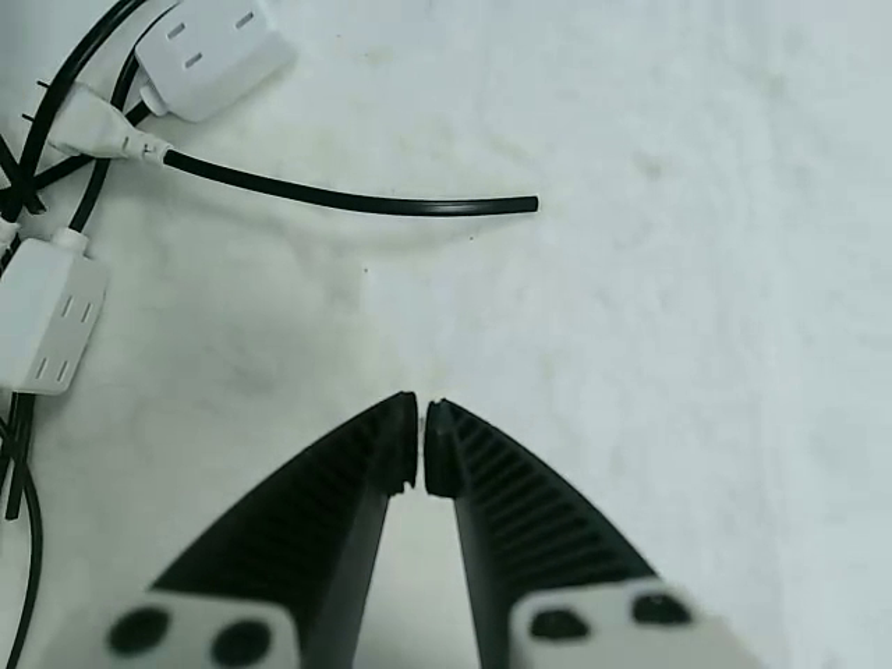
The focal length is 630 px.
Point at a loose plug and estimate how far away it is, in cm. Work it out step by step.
Pixel: (98, 126)
Edges: (58, 110), (137, 159)
Size in the image = sqrt((137 - 58)**2 + (159 - 110)**2) = 93 px
Actual size ~ 3.2 cm
Depth = focal length * actual size / size in the image = 630 * 3.2 / 93 = 21.7 cm
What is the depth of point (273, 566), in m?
0.089
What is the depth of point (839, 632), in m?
0.196
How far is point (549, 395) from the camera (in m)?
0.209
